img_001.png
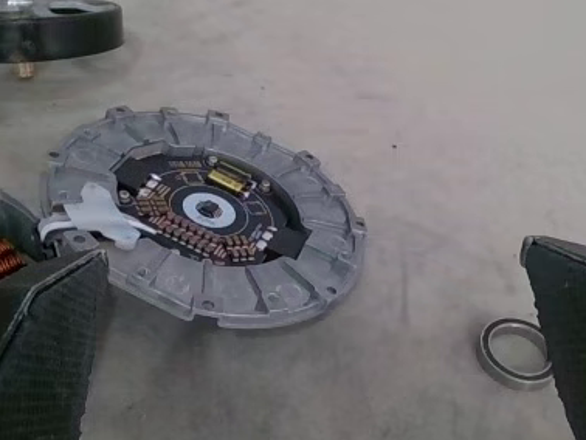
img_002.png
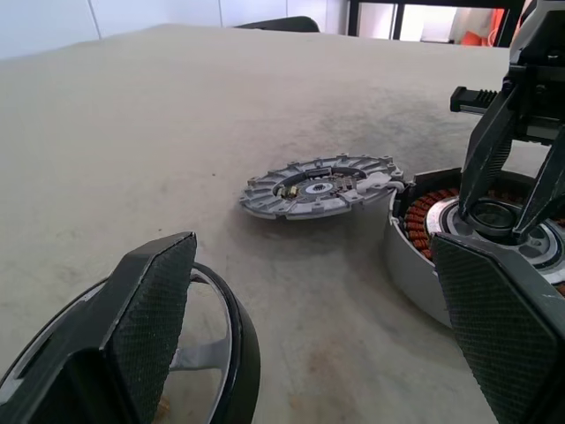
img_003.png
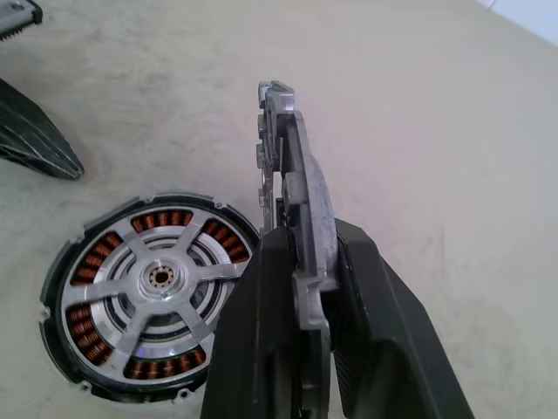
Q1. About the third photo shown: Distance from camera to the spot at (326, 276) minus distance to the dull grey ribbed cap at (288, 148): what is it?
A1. -2.6 cm.

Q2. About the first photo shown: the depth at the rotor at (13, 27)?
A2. 19.3 cm.

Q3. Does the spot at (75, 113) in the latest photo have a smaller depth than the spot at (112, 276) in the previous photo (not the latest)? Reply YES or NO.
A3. NO.

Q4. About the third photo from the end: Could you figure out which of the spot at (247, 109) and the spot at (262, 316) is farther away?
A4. The spot at (247, 109).

